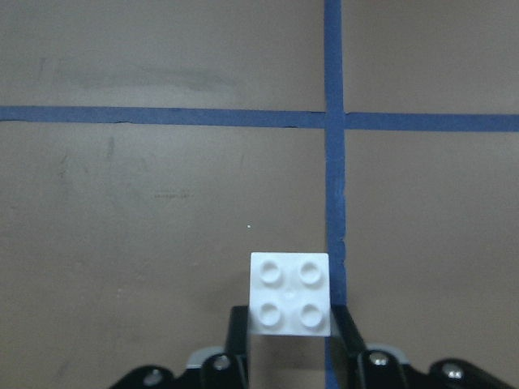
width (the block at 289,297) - 1.2 inches
